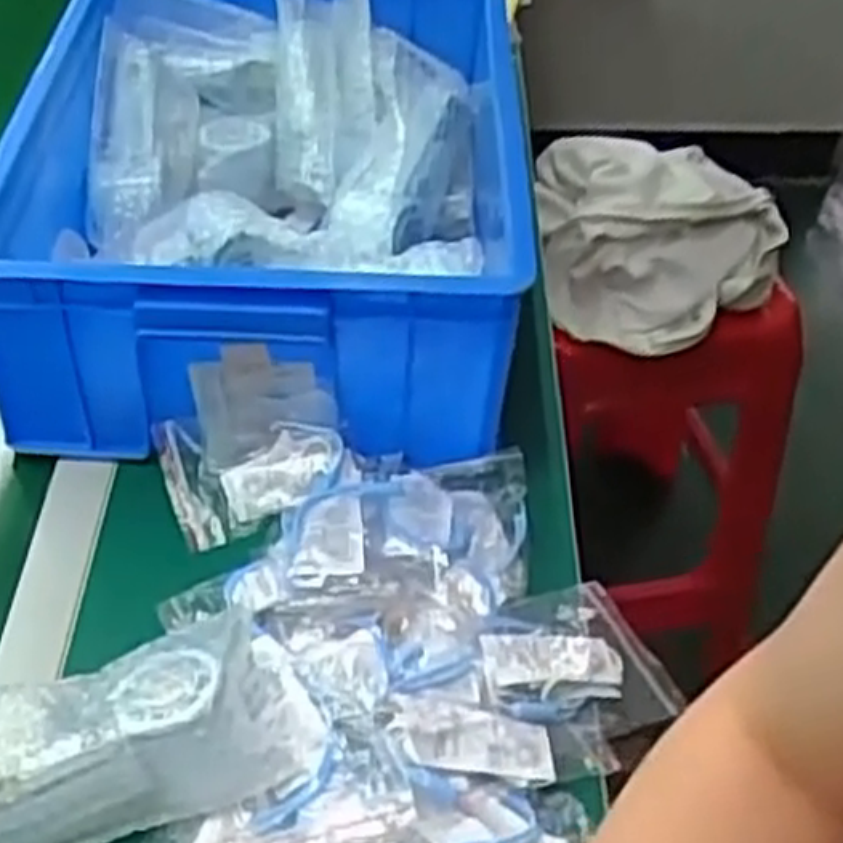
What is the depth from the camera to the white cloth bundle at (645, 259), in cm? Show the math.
Opposite edges: (541, 240), (788, 240)
Actual size across the view ≈ 24.7 cm
Apparent size = 788 - 541 = 247 px
Focal length ≈ 1180 px
Depth = focal length × actual size / apparent size = 1180 × 24.7 / 247 = 118.0 cm
